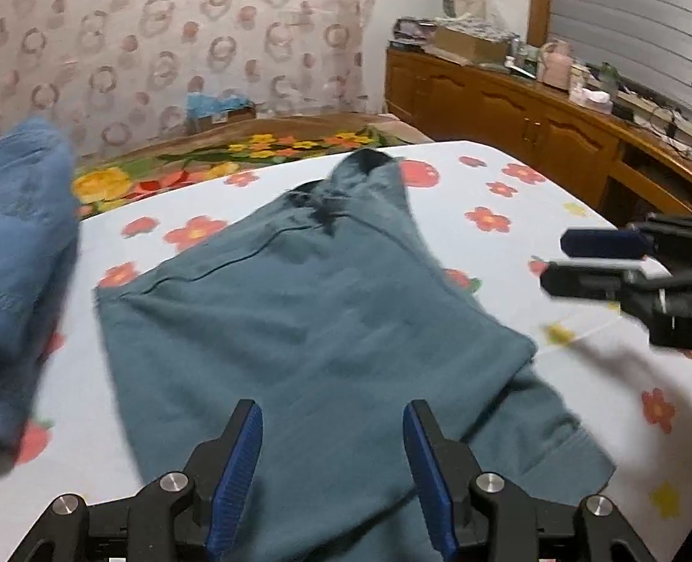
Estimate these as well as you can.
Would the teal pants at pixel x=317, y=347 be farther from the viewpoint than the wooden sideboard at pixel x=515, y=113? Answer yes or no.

No.

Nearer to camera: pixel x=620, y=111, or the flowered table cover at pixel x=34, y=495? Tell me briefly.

The flowered table cover at pixel x=34, y=495, I think.

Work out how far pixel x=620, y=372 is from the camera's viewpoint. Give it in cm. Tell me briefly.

Roughly 20 cm from the viewpoint.

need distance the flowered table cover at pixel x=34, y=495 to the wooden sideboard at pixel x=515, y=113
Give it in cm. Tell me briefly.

Approximately 176 cm.

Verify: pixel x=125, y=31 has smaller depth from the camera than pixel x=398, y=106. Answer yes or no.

Yes.

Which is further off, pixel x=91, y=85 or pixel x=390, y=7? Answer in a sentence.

My answer is pixel x=390, y=7.

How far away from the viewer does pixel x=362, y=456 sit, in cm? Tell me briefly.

Roughly 15 cm from the viewpoint.

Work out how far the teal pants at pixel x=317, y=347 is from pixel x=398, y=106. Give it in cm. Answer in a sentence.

It's about 219 cm.

